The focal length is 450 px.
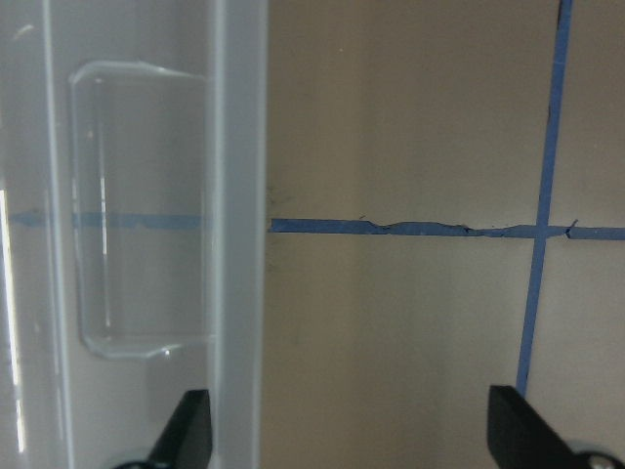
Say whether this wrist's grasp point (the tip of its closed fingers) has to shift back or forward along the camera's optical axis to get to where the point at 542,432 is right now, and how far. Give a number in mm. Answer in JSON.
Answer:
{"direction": "back", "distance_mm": 44}

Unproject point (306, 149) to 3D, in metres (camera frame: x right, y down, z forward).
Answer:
(-0.009, -0.058, 0.320)

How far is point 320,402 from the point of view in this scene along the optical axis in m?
0.352

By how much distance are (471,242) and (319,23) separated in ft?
0.636

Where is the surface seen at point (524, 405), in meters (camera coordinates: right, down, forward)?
(0.060, 0.050, 0.130)

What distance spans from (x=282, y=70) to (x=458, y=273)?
0.199 metres

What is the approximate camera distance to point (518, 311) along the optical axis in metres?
0.362

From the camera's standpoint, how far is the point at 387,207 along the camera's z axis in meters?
0.334

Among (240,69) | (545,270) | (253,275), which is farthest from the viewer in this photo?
(545,270)

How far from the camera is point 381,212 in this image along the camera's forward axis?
1.096ft

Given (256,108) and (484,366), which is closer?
(256,108)

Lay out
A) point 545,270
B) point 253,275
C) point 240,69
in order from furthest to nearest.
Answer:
1. point 545,270
2. point 253,275
3. point 240,69

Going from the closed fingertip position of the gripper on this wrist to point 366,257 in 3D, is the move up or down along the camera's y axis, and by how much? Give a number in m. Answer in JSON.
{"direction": "up", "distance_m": 0.041}

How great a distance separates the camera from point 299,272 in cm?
33.3

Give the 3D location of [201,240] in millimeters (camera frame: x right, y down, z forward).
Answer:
(-83, 7, 320)

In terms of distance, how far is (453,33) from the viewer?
12.56 inches

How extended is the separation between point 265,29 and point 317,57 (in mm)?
39

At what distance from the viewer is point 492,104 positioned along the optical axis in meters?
0.331

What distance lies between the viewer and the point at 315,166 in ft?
1.058

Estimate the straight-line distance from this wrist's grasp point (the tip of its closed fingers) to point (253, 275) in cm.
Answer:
18.2

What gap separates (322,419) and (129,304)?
0.171 metres

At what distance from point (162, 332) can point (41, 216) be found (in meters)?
0.114

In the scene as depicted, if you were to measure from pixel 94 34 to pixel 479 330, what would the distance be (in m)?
0.350

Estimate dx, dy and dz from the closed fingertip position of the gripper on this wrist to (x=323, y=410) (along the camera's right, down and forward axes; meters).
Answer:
(-0.007, 0.081, 0.194)

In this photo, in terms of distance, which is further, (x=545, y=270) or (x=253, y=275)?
(x=545, y=270)

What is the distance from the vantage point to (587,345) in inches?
14.78
